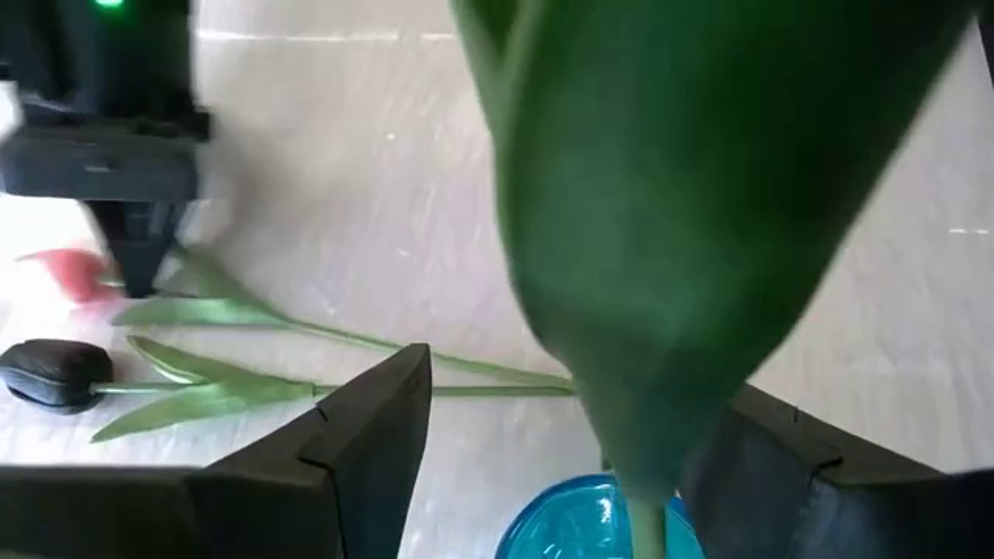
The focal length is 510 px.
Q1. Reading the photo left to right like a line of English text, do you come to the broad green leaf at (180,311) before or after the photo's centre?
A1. before

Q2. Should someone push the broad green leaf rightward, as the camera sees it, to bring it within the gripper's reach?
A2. yes

